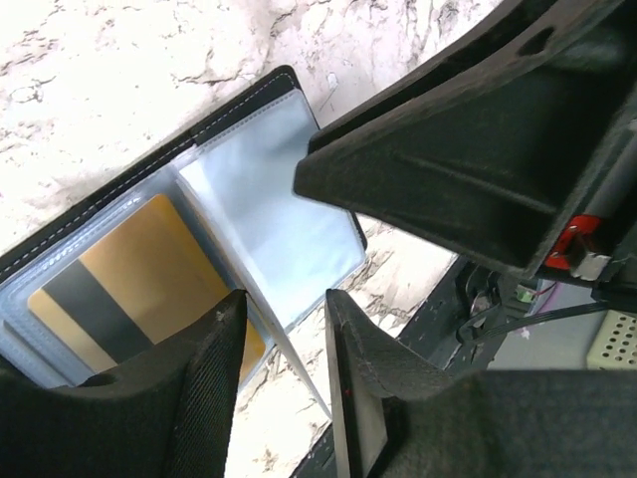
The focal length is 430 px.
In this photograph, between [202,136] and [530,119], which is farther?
[202,136]

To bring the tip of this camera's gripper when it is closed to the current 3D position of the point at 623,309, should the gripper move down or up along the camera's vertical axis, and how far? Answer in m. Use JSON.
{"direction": "down", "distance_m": 0.029}

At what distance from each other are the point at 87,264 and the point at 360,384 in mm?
97

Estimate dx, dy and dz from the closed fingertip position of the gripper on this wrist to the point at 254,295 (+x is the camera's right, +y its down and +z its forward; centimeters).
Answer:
(-1.6, 0.3, 3.3)

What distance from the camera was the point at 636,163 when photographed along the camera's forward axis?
0.370 feet

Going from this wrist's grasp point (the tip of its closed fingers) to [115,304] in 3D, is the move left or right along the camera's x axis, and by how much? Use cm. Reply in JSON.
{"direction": "left", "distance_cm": 5.4}

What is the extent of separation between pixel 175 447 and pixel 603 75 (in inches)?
4.79

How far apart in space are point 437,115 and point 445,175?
0.02 m

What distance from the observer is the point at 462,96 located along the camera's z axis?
0.12m

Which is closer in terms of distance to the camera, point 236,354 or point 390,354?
point 390,354

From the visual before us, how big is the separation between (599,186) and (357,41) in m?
0.14

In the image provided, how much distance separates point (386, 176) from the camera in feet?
0.45

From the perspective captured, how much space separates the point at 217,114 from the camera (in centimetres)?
16.4

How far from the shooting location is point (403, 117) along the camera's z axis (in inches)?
4.90

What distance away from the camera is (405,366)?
0.264ft

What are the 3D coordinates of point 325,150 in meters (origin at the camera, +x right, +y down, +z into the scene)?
(0.002, -0.028, 0.138)

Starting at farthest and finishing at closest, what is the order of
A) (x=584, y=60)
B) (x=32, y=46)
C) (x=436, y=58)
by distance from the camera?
(x=436, y=58), (x=32, y=46), (x=584, y=60)

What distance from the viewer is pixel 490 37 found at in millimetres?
134

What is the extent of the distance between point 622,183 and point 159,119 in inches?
5.73

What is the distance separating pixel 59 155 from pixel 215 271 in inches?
2.59

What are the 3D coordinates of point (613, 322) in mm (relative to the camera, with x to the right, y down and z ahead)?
(447, 126, 659)

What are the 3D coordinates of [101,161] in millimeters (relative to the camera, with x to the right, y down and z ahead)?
(-72, -26, 141)

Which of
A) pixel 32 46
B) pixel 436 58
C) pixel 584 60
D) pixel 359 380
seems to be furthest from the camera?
pixel 436 58

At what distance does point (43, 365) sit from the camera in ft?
0.42

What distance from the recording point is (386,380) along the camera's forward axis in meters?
0.07

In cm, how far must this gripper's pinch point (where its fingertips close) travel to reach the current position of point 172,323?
4.3

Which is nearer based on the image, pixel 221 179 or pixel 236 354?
pixel 236 354
